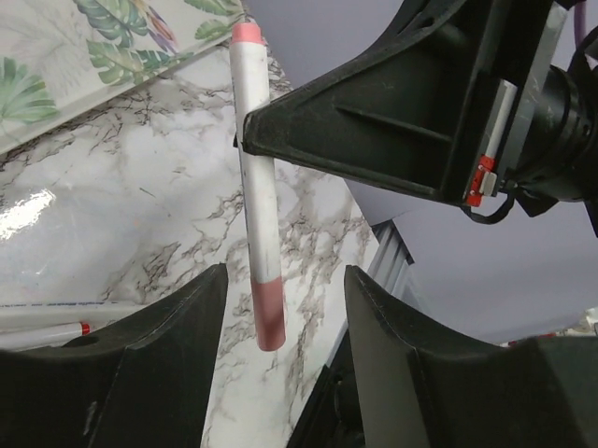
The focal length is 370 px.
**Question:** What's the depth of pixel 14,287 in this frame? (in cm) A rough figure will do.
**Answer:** 21 centimeters

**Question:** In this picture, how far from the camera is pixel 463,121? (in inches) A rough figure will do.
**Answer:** 6 inches

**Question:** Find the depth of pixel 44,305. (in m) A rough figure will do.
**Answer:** 0.22 meters

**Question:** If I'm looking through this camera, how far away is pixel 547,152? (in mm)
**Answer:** 167 millimeters

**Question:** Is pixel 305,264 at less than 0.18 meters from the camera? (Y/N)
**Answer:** N

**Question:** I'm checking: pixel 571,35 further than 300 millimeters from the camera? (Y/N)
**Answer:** Y

